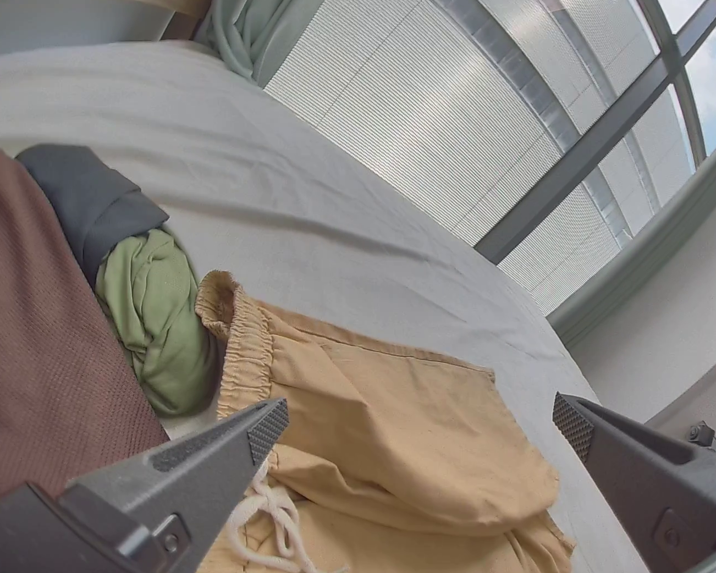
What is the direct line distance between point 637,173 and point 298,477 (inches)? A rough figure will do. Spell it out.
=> seventy-seven inches
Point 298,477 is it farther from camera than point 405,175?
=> nope
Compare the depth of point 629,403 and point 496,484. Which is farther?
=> point 629,403
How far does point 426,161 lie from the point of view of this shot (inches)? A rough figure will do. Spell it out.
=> forty-four inches
